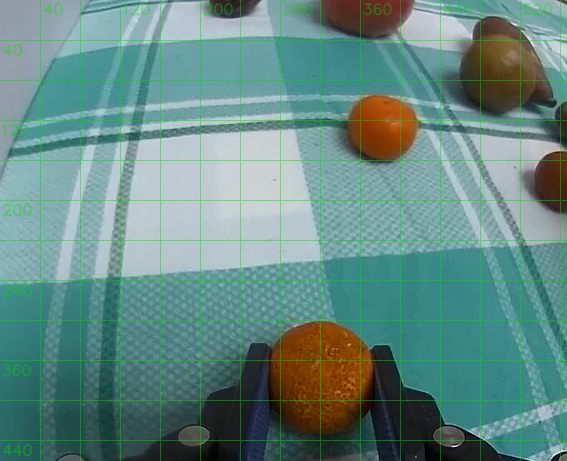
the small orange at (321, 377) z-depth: 0.102 m
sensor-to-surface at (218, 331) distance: 0.136 m
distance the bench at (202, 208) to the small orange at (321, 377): 0.090 m
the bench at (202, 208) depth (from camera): 0.167 m
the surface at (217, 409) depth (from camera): 0.090 m
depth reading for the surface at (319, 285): 0.148 m
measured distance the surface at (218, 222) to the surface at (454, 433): 0.117 m
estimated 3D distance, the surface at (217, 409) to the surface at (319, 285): 0.069 m
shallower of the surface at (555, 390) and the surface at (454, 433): The surface at (454, 433)
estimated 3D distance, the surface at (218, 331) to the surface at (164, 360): 0.021 m
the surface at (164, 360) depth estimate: 0.128 m
